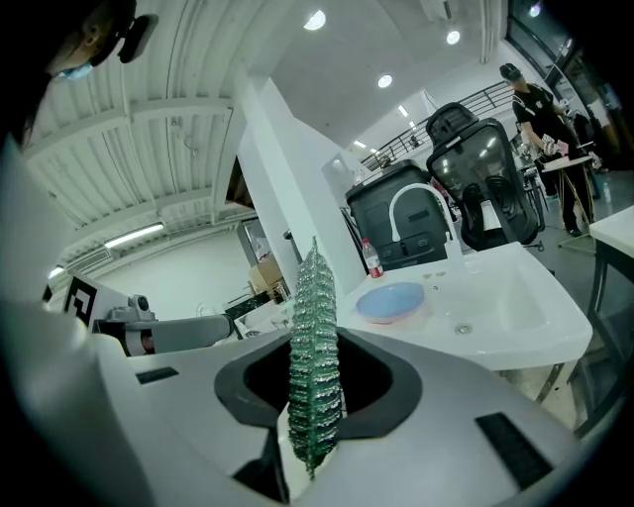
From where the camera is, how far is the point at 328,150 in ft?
8.64

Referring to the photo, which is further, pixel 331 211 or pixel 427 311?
pixel 331 211

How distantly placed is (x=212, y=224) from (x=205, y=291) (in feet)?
5.35

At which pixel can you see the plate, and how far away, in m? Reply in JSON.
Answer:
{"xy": [389, 301], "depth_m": 0.527}

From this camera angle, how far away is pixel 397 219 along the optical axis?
0.82 metres

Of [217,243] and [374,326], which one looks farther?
[217,243]

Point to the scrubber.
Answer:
(315, 366)

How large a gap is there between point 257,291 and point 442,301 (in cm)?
194.5

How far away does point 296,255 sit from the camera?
1.54 metres

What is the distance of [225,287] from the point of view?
10.989 ft

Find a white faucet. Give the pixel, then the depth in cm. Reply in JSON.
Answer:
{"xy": [454, 252], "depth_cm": 42.4}

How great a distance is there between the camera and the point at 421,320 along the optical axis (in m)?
0.36

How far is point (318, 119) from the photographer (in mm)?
3881

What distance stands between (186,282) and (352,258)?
393.8 centimetres

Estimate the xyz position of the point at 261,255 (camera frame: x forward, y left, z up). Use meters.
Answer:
(2.295, 0.933, -0.024)

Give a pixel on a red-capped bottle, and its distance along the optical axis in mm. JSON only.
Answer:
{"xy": [372, 258], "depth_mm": 666}

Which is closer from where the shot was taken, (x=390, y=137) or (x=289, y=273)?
(x=289, y=273)

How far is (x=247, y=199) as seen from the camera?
9.832ft

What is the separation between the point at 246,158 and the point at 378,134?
585.6 cm

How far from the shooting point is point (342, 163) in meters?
1.93

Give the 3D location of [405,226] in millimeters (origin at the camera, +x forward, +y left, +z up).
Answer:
(803, -510, 167)
